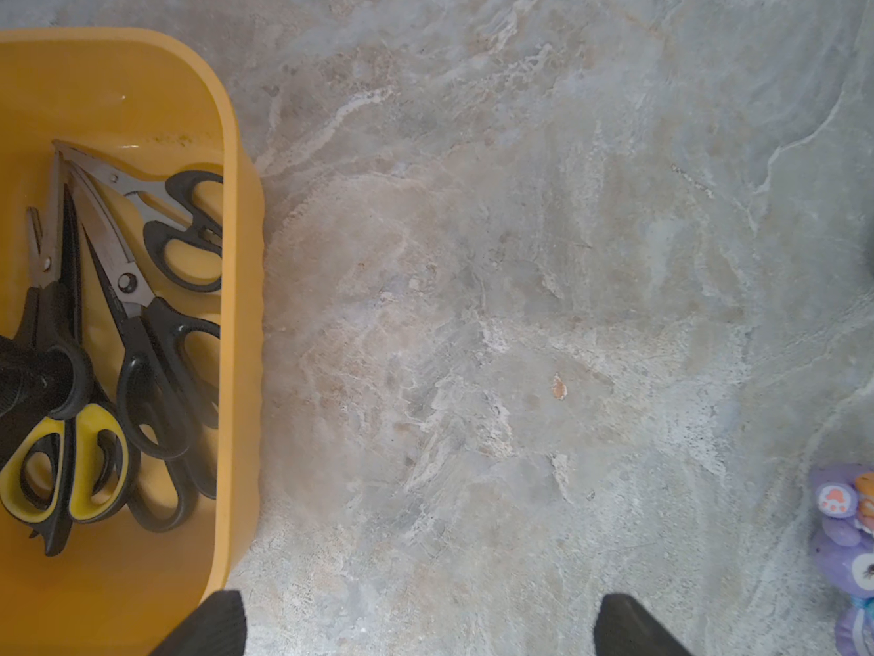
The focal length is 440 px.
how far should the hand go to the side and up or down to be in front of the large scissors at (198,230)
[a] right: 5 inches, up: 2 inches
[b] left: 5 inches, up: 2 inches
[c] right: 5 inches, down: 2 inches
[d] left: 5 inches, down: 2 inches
[b] left: 5 inches, up: 2 inches
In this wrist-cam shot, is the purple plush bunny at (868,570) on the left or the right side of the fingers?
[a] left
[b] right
[b] right
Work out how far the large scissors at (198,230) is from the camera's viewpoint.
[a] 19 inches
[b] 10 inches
[b] 10 inches
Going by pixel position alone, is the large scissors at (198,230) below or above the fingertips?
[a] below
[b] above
[b] above
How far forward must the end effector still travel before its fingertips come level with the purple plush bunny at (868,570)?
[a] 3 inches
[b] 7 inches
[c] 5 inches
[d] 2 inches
[a] 3 inches
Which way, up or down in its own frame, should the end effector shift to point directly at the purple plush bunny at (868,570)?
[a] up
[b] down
[b] down
